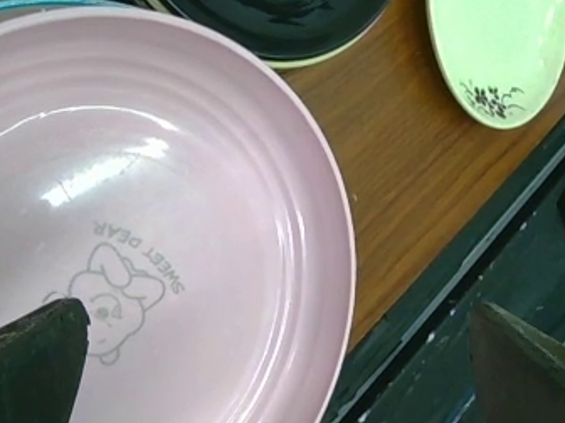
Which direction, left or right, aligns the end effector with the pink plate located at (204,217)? left
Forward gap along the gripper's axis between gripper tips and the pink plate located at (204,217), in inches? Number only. 3
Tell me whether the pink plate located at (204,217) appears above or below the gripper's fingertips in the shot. above
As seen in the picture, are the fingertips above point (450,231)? no
